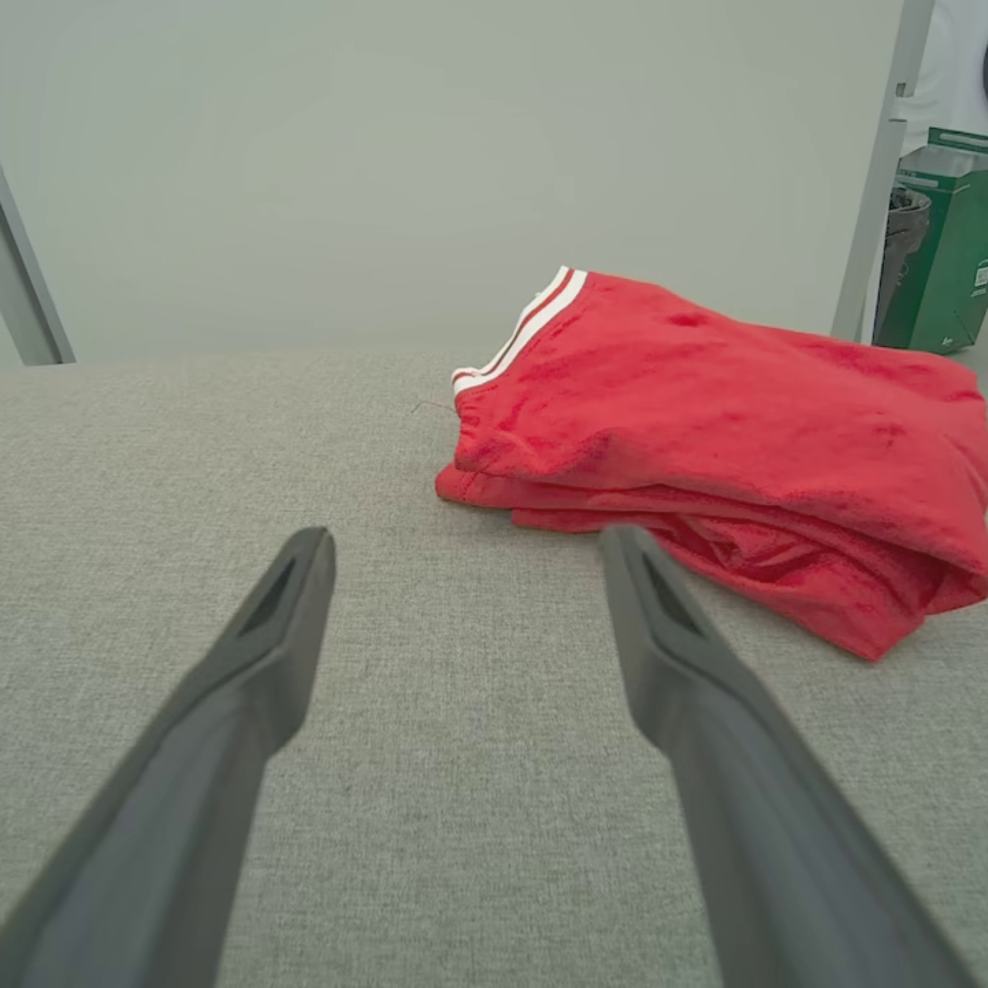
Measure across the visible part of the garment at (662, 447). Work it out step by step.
Real size ≈ 18.7 cm
Opposite edges: (456, 396), (987, 529)
Apparent size = √((987 - 456)² + (529 - 396)²) = 547 px
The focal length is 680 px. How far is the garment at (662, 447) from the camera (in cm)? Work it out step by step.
Depth = focal length × real size / apparent size = 680 × 18.7 / 547 = 23.2 cm
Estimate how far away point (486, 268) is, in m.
0.730
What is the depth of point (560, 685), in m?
0.225
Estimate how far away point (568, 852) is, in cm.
18.8
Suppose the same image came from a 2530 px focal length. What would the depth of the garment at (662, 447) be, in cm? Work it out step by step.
Depth = focal length × real size / apparent size = 2530 × 18.7 / 547 = 86.5 cm
